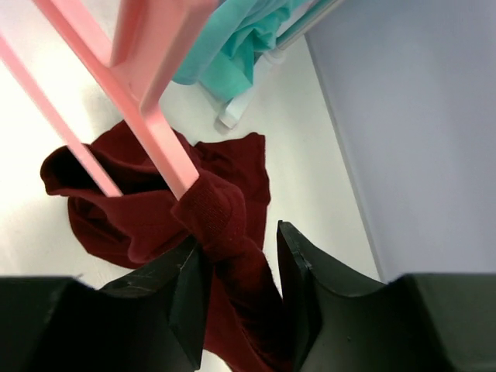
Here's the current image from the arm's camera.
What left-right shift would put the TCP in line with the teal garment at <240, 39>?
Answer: left by 0.4 in
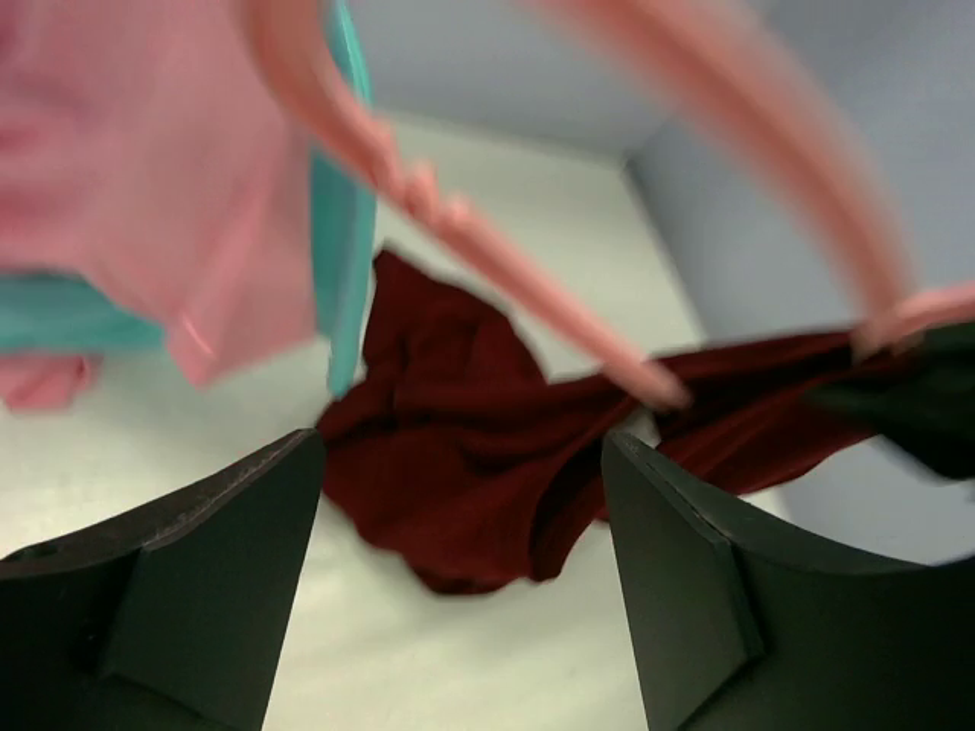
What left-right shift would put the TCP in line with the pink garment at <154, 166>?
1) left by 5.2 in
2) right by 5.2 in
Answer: 1
